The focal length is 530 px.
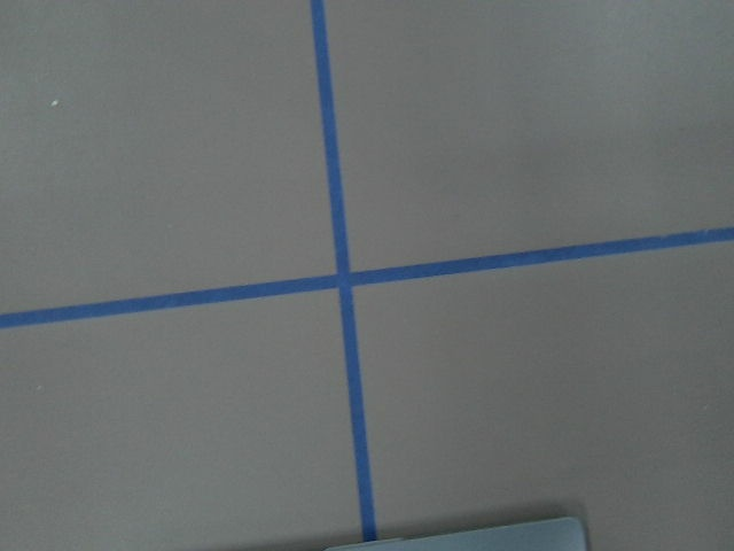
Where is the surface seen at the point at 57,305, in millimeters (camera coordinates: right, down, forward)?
(-221, 19, 381)

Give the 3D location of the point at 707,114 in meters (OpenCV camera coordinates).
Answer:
(0.255, -0.123, 0.398)

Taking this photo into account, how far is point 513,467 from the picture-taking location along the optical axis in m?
0.384

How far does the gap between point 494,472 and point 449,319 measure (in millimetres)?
114

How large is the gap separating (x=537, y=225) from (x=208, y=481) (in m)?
0.300

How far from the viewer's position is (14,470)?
0.375 meters

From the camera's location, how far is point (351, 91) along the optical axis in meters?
0.393

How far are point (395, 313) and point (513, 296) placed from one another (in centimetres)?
8.7

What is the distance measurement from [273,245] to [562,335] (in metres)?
0.221

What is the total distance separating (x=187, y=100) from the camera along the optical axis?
0.390 meters

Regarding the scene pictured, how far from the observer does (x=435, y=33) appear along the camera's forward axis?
1.299 ft

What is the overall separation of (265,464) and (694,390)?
12.44 inches

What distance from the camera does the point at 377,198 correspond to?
1.282 ft

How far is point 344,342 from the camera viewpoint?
0.385 metres

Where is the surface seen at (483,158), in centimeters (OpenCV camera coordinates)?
(8.5, -8.8, 39.4)

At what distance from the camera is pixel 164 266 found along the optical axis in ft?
1.261

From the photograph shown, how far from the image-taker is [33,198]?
384 millimetres
